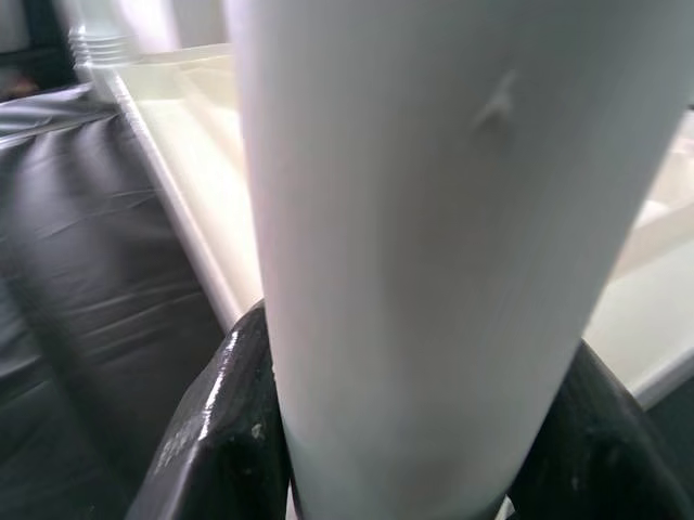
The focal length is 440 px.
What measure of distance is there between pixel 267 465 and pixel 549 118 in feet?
0.18

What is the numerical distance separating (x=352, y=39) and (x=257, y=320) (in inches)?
1.78

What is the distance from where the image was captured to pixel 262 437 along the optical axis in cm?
5.7

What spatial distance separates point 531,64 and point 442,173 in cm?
1.3

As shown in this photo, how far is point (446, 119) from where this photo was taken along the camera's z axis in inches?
1.72

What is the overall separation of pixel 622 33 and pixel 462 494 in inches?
2.23

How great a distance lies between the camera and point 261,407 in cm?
5.9

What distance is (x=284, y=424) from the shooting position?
6.3cm

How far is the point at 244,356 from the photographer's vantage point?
65 mm

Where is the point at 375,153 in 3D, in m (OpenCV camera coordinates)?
(0.003, -0.011, 0.047)

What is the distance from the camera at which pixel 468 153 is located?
4.5 centimetres

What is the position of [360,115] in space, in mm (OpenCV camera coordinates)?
(1, -15, 46)

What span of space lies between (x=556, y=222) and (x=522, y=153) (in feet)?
0.03

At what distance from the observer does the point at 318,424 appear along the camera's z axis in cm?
5.7

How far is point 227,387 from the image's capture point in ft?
0.20

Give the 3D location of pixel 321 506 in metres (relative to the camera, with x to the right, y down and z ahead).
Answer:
(-0.004, 0.037, 0.064)

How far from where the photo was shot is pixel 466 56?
41mm
